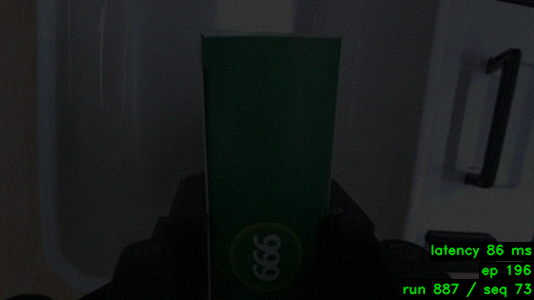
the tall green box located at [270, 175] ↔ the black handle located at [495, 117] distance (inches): 10.0
